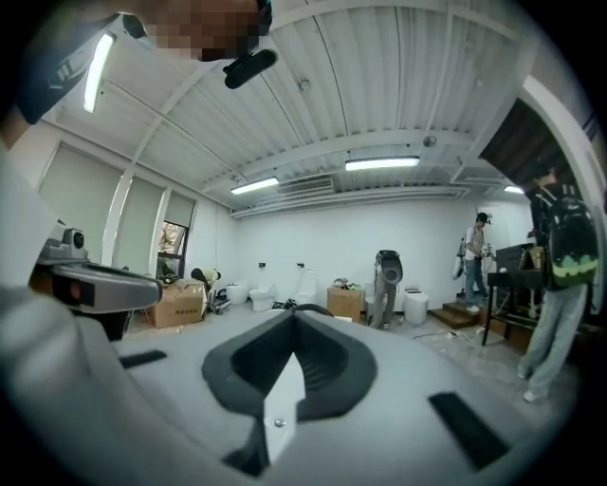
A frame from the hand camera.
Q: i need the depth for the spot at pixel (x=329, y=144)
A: Approx. 182.1 centimeters
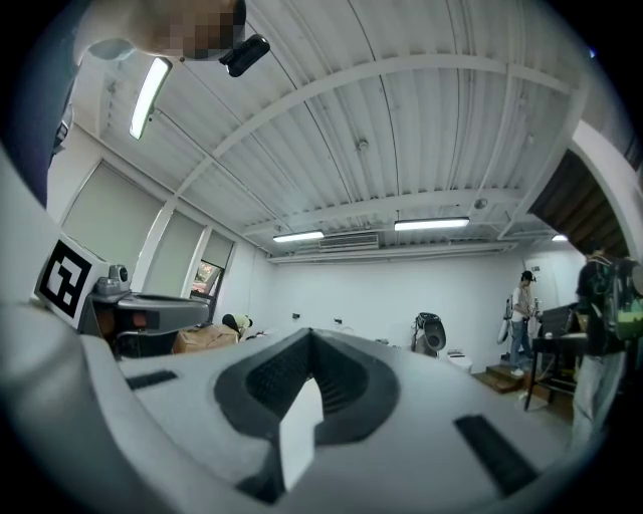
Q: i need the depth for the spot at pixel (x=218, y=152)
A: Approx. 138.1 centimeters
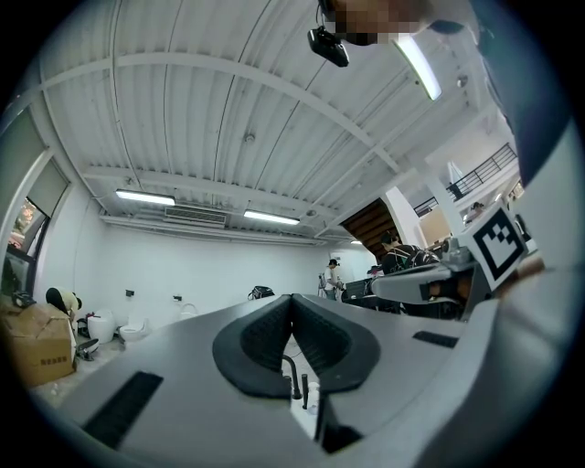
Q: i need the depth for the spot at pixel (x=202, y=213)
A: Approx. 238.3 centimeters
